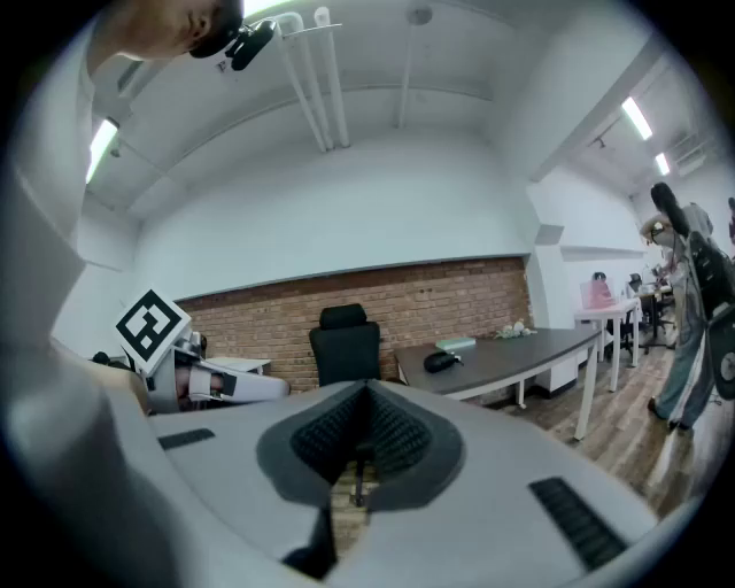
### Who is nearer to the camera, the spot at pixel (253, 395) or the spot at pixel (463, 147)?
The spot at pixel (253, 395).

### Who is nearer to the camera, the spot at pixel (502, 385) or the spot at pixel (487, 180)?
The spot at pixel (502, 385).

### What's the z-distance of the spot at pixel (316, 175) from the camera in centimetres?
143 centimeters.

